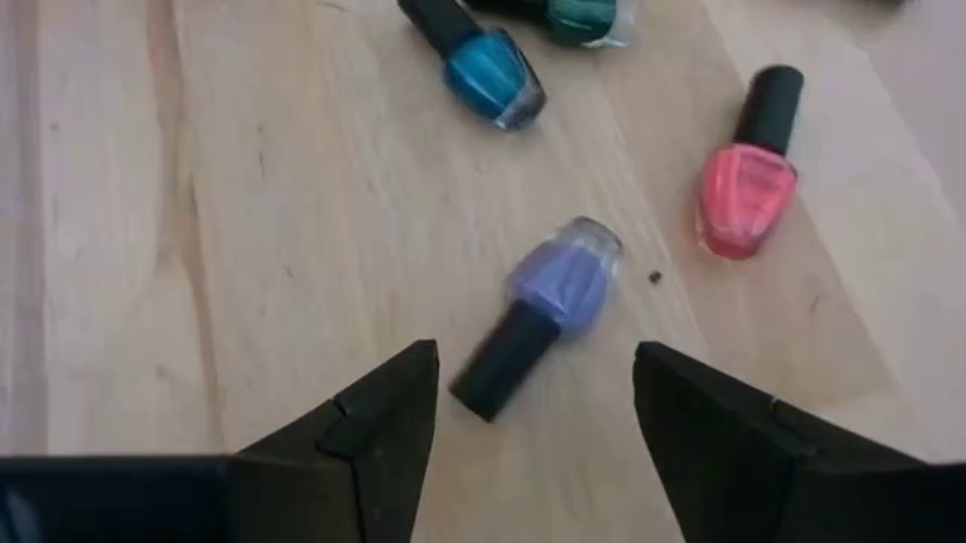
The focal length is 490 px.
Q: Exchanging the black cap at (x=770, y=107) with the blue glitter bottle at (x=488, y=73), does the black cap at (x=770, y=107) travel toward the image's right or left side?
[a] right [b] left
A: b
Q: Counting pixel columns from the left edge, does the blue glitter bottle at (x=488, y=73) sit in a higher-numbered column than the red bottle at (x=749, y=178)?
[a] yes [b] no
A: b
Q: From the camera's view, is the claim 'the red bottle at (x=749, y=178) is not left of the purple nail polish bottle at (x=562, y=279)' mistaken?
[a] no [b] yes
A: a
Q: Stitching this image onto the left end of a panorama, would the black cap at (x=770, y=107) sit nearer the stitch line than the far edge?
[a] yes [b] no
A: a
